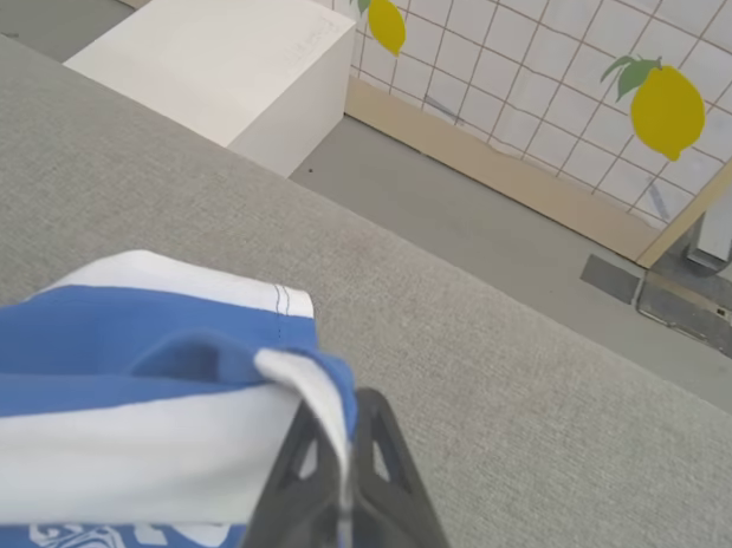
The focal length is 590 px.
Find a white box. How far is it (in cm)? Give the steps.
Pixel: (230, 54)
Edges: (141, 9), (342, 109)
Size in the image = √((342 - 141)² + (109 - 9)²) = 225 px
Physical size ≈ 27.7 cm
Distance from the camera = focal length × physical size / size in the image = 590 × 27.7 / 225 = 72.6 cm
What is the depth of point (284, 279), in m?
0.275
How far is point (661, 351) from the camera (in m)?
0.728
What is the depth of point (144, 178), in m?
0.298
